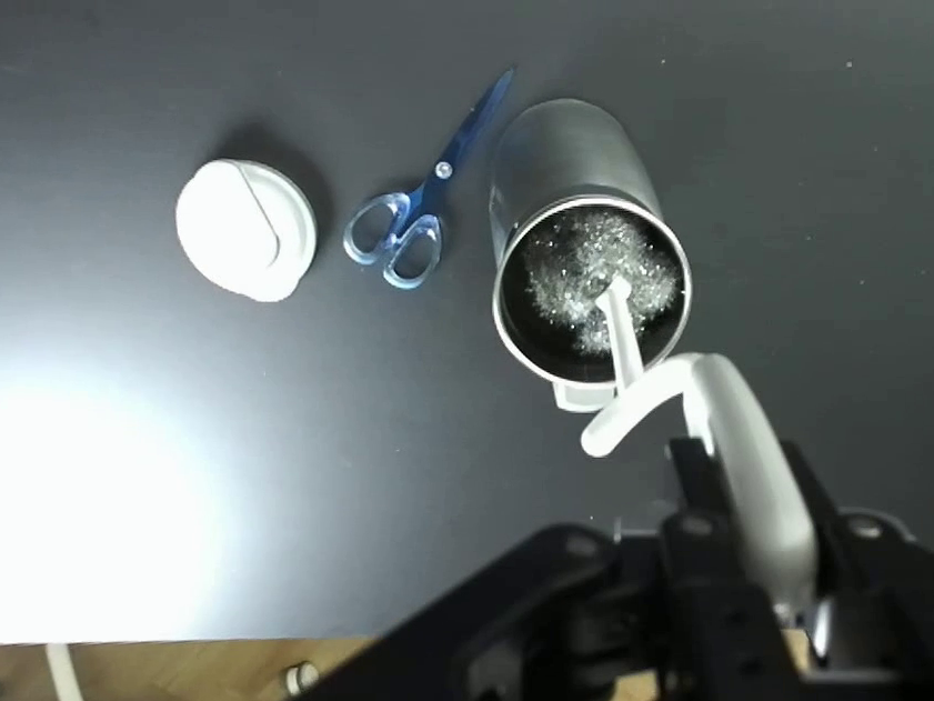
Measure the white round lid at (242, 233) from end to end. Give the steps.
True size: about 8.7 cm
Endpoints: (218, 283), (274, 170)
Size in pixels = sqrt((274 - 218)^2 + (283 - 170)^2) = 126 px
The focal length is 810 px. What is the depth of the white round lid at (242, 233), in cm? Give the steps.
Distance from the camera = focal length * true size / size in pixels = 810 * 8.7 / 126 = 55.9 cm
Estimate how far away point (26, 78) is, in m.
0.49
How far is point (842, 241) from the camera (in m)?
0.59
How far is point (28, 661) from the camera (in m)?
1.64
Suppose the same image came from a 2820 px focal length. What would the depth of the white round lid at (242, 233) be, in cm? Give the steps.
Distance from the camera = focal length * true size / size in pixels = 2820 * 8.7 / 126 = 194.7 cm
